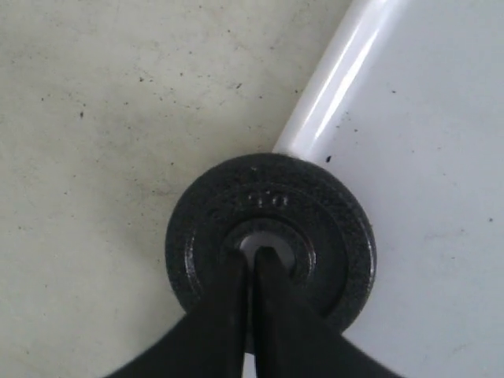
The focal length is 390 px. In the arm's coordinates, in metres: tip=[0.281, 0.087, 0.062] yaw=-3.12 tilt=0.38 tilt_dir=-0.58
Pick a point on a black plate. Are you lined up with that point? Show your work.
Black plate: pixel (315, 213)
Spot straight below the gripper: (280, 232)
Offset right in the picture ≈ 0.014 m
Offset up in the picture ≈ 0.009 m
Picture right, in the arm's axes = (cos(yaw), sin(yaw)) = (cos(-3.12), sin(-3.12)) = (-1.000, -0.022)
Picture up, in the arm's axes = (-sin(yaw), cos(yaw)) = (0.022, -1.000)
Move = offset right · picture right + offset up · picture up = 0.014 · (-1.000, -0.022) + 0.009 · (0.022, -1.000) = (-0.014, -0.009) m
New position = tip + move = (0.281, 0.087) + (-0.014, -0.009) = (0.267, 0.078) m
Length of the move = √((-0.014)² + (-0.009)²) = 0.017 m
Lined up (within 0.02 m)? 0.017 < 0.02, so yes
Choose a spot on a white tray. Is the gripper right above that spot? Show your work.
White tray: pixel (441, 142)
Spot straight below the gripper: (280, 232)
Offset right in the picture ≈ 0.062 m
Offset up in the picture ≈ 0.040 m
Picture right, in the arm's axes = (cos(yaw), sin(yaw)) = (cos(-3.12), sin(-3.12)) = (-1.000, -0.022)
Picture up, in the arm's axes = (-sin(yaw), cos(yaw)) = (0.022, -1.000)
Move = offset right · picture right + offset up · picture up = 0.062 · (-1.000, -0.022) + 0.040 · (0.022, -1.000) = (-0.061, -0.041) m
New position = tip + move = (0.281, 0.087) + (-0.061, -0.041) = (0.220, 0.046) m
Length of the move = √((-0.061)² + (-0.041)²) = 0.073 m
Lined up (within 0.02 m)? 0.073 ≥ 0.02, so no
